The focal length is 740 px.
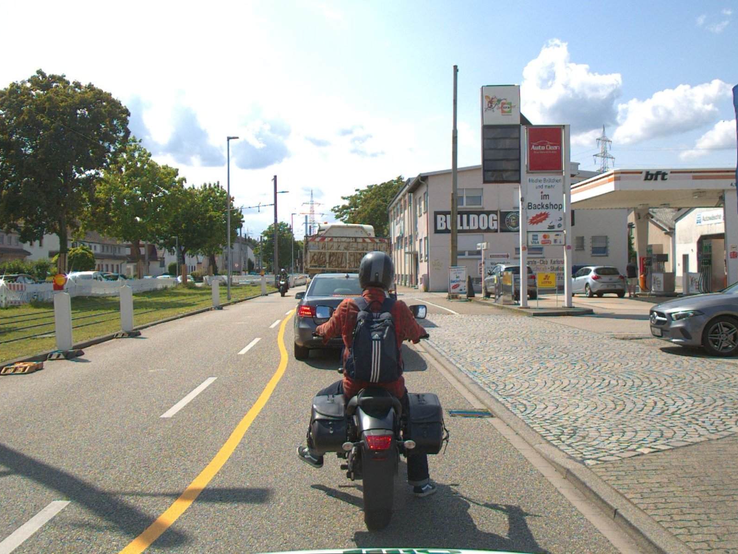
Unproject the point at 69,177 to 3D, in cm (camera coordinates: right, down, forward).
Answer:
(-1680, -528, 4160)

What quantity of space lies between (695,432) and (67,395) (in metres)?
7.48

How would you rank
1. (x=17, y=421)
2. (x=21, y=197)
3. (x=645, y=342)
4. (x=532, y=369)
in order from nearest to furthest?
1. (x=17, y=421)
2. (x=532, y=369)
3. (x=645, y=342)
4. (x=21, y=197)

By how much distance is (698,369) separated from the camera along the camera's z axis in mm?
10531

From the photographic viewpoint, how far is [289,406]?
28.3 ft

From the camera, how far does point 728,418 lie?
7.39 m

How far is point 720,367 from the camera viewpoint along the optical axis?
10664mm

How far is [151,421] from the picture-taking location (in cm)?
770

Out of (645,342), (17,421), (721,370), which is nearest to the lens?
(17,421)

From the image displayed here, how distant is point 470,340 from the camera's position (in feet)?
53.2

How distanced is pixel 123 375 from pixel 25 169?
1201 inches

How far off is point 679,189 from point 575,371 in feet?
67.8

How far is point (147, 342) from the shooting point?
661 inches

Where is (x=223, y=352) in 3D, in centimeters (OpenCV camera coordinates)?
(-274, 136, 1408)

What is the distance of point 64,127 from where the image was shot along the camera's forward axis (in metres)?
39.0

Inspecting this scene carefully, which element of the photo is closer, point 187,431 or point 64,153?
point 187,431

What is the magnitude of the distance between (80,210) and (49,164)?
24.9 ft

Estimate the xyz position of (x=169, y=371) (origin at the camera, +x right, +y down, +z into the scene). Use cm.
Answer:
(-313, 142, 1170)

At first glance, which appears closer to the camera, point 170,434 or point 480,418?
point 170,434

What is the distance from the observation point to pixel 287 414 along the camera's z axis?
8101 millimetres

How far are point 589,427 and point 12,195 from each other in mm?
36356

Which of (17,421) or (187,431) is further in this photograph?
(17,421)

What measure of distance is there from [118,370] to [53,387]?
1494mm
